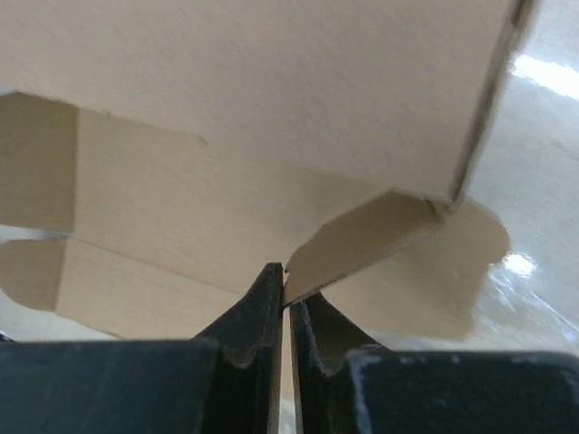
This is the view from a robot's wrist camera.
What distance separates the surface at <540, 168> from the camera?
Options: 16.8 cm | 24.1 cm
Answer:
16.8 cm
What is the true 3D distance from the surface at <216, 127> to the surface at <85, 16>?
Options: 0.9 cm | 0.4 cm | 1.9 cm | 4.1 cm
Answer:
4.1 cm
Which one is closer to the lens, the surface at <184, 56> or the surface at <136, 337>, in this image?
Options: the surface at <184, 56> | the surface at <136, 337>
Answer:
the surface at <184, 56>
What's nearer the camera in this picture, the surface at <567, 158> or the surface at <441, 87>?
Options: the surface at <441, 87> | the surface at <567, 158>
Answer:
the surface at <441, 87>
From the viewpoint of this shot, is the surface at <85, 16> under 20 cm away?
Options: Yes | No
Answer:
Yes
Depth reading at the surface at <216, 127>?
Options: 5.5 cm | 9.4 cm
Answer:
9.4 cm
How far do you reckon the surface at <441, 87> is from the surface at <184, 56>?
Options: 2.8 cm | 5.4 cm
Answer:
5.4 cm
